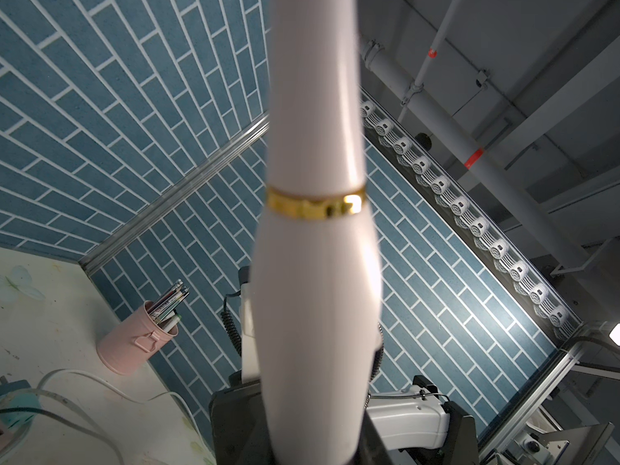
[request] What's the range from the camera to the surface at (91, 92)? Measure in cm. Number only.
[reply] 47
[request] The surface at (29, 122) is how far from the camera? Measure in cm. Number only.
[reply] 44
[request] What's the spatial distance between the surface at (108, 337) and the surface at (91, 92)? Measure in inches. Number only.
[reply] 16
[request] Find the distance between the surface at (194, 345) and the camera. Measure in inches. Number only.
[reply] 28
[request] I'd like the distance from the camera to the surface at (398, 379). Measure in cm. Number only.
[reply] 69
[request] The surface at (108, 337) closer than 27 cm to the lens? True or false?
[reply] false
